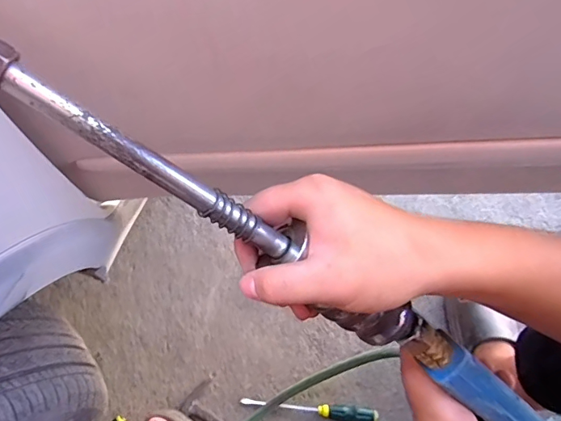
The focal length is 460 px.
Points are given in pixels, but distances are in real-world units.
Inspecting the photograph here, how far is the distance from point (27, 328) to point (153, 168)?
404 mm

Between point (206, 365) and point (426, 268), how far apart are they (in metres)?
0.73

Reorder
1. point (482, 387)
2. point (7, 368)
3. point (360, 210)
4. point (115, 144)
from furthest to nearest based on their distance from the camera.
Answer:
point (7, 368) → point (482, 387) → point (360, 210) → point (115, 144)

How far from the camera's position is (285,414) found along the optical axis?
2.875ft

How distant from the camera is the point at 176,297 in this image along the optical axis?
3.175 ft

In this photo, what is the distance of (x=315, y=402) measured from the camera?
888 millimetres

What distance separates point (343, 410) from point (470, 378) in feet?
1.84

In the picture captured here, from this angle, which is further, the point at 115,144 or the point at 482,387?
the point at 482,387

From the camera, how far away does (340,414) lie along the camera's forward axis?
0.87 metres

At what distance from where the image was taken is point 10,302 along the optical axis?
411mm

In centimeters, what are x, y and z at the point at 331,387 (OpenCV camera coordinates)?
(9.1, 33.7, 90.4)

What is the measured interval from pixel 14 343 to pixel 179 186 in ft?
1.24

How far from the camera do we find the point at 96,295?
92.8cm

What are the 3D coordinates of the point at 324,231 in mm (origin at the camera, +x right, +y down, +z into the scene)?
(23, 12, 266)

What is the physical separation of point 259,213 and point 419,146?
0.848 feet

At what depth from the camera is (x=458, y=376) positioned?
0.36 m

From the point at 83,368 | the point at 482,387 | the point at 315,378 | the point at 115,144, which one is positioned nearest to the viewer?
the point at 115,144

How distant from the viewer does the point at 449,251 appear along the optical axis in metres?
0.27

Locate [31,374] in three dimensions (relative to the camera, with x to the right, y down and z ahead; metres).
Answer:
(-0.277, 0.181, 0.484)

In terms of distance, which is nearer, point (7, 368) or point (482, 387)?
point (482, 387)

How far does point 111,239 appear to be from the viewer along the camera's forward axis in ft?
2.10

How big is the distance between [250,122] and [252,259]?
72.2 cm

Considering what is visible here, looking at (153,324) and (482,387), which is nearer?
(482,387)
